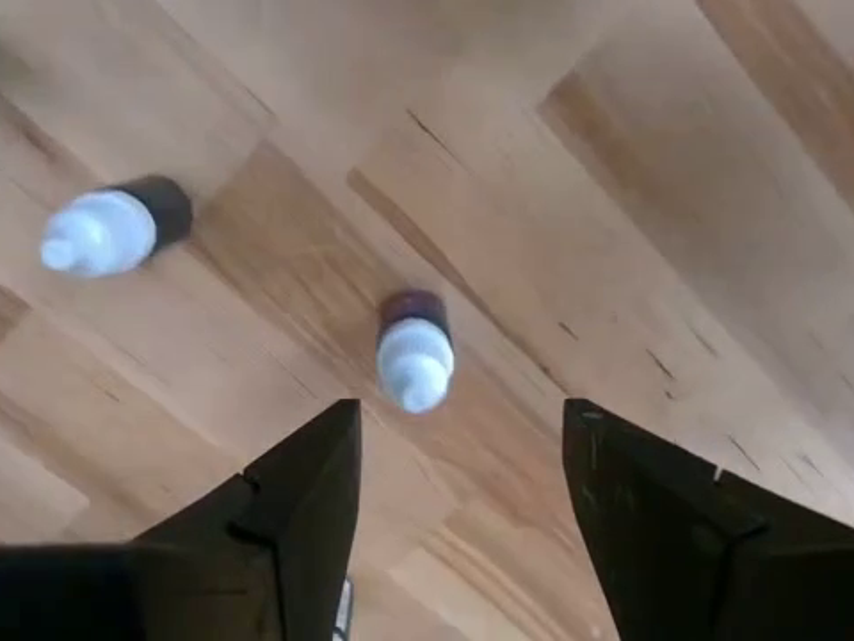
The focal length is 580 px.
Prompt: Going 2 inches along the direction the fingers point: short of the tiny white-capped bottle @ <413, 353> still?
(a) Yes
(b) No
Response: (b)

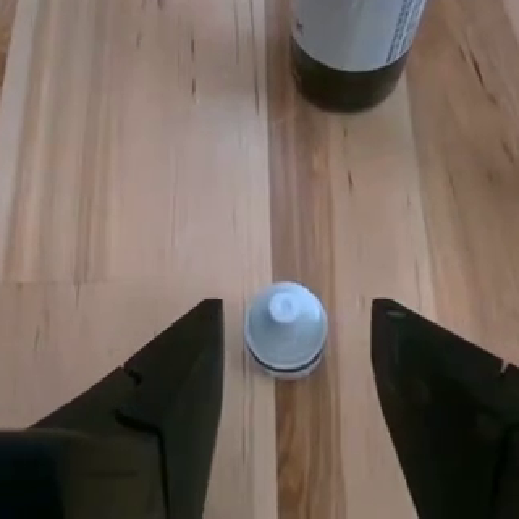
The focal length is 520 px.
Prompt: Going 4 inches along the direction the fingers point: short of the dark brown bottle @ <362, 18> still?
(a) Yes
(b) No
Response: (b)

